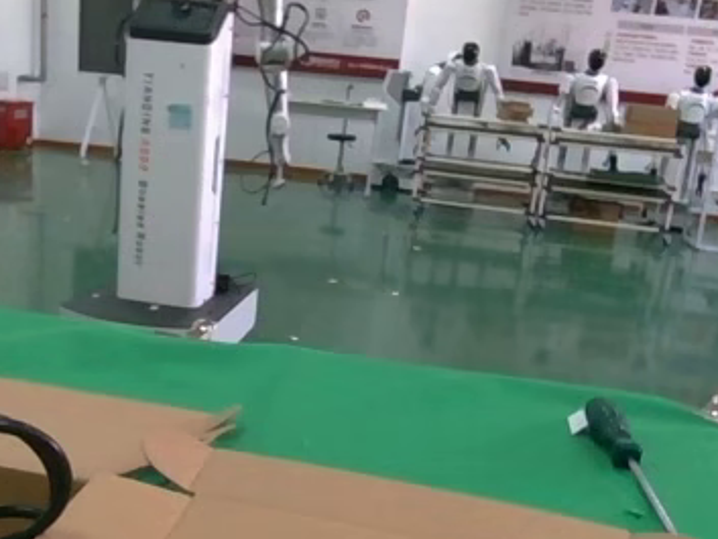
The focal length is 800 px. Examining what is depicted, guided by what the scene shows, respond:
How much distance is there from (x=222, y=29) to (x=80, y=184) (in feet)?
13.295

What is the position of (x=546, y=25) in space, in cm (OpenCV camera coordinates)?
(148.2, -193.9, 661.3)

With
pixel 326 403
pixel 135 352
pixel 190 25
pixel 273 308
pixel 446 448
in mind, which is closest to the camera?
pixel 446 448

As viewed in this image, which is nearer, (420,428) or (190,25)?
(420,428)

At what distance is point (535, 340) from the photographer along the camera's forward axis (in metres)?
3.677

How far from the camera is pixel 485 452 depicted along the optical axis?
63.8cm

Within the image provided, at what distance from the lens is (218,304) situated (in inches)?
106.13

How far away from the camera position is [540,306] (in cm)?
424.1

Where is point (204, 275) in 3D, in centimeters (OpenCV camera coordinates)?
(-52.1, 2.2, 265.7)

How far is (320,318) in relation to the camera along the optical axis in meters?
3.634

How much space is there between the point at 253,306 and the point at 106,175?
4.059m

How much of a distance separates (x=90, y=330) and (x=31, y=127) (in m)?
6.718

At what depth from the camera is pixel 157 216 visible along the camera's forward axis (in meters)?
2.547

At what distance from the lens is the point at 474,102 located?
21.153 ft

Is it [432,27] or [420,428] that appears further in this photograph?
[432,27]

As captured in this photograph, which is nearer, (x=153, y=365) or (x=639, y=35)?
(x=153, y=365)

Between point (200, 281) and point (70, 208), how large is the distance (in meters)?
3.059

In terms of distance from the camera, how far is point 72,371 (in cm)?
70.1

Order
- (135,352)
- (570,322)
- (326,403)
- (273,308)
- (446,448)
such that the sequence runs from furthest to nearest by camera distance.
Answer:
1. (570,322)
2. (273,308)
3. (135,352)
4. (326,403)
5. (446,448)

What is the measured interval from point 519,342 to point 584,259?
1.971 meters

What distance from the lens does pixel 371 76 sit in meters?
6.764

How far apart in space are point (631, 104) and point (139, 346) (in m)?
6.447

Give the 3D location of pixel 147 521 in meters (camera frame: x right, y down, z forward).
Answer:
(-0.103, 0.123, 0.374)
